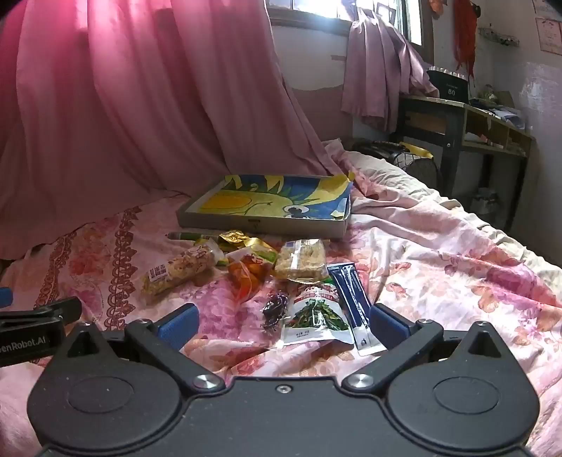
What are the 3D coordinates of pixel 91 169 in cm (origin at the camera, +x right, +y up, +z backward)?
(-56.5, 21.6, -59.6)

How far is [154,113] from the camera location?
2.010 ft

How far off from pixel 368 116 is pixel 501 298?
0.861 m

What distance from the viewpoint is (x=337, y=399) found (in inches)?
2.02

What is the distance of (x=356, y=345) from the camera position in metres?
0.297

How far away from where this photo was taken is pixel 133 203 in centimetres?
62.6

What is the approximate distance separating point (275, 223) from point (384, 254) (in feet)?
0.666

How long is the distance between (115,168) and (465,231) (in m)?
0.908

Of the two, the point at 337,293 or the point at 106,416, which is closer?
the point at 106,416

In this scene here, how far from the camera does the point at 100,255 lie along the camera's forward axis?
43.9cm

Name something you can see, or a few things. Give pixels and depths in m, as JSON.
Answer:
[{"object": "floral pink bedspread", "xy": [439, 253], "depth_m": 0.421}, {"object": "shallow grey cardboard tray", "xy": [260, 222], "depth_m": 0.487}, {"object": "dark wooden desk", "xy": [457, 120], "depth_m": 0.701}]

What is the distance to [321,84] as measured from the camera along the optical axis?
2.782 feet

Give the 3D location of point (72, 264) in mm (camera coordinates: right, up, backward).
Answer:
(-430, -44, -407)

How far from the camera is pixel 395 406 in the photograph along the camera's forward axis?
0.046 m

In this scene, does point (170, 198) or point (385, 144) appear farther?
point (385, 144)

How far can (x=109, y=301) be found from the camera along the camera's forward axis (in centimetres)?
34.5

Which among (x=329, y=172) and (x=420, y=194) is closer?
(x=420, y=194)

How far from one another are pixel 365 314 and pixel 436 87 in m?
1.006
